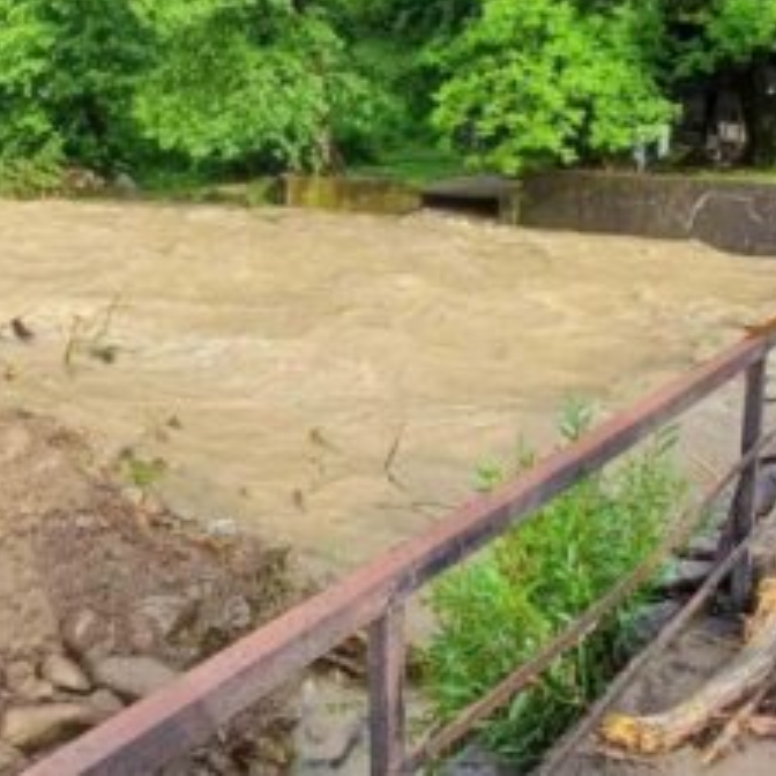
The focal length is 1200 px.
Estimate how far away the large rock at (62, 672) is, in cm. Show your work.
Opposite edges: (41, 660), (90, 690)
True size ≈ 30.4 cm
Apparent size = √((90 - 41)² + (690 - 660)²) = 57 px
Distance from the camera = focal length · true size / apparent size = 1200 · 30.4 / 57 = 640.0 cm
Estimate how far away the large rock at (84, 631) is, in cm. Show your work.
Opposite edges: (86, 607), (86, 661)
True size ≈ 30.3 cm
Apparent size = 661 - 607 = 54 px
Distance from the camera = focal length · true size / apparent size = 1200 · 30.3 / 54 = 673.3 cm
